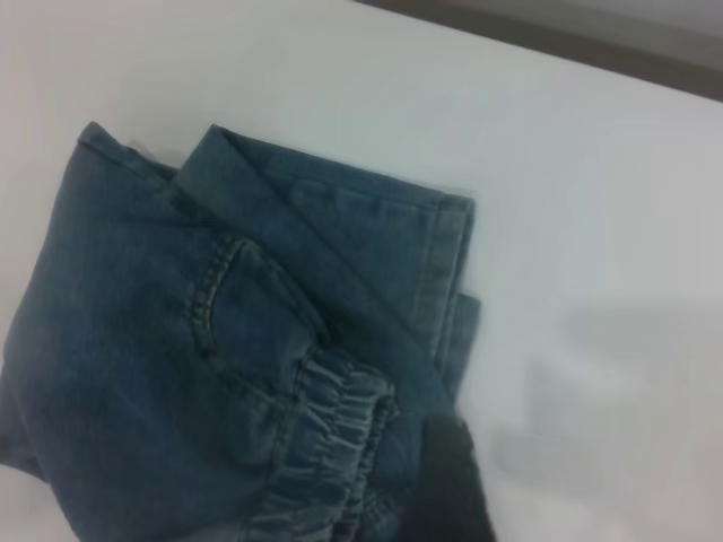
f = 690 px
(1) Depth reading at the spot at 316,36?
(A) 0.288 m
(B) 0.183 m
(C) 0.454 m
Solution: C
(2) The spot at 452,67 is how far from the camera?
(A) 0.231 m
(B) 0.435 m
(C) 0.816 m
Solution: B
(3) Quick sanity check: the spot at 127,201 more than 0.2 m out from the camera?
(A) Yes
(B) No
Solution: A
(4) Distance of the spot at 560,344 from the lens?
(A) 0.695 m
(B) 0.225 m
(C) 0.395 m
(D) 0.128 m
Solution: C
(5) Give the 3D distance separating the spot at 127,201 and the spot at 452,67.
(A) 0.405 m
(B) 1.297 m
(C) 0.725 m
(D) 0.226 m
Solution: D
